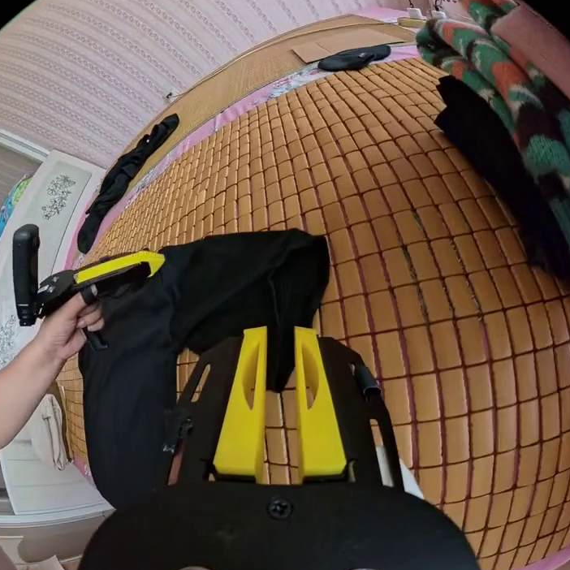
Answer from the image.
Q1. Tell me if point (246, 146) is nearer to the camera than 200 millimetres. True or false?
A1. False.

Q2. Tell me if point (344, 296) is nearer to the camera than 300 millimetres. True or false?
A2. True.

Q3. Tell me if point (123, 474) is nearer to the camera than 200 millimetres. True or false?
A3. False.

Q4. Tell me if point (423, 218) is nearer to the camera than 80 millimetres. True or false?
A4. False.

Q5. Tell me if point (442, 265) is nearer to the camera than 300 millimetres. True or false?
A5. True.

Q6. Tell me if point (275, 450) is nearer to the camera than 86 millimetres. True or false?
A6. False.

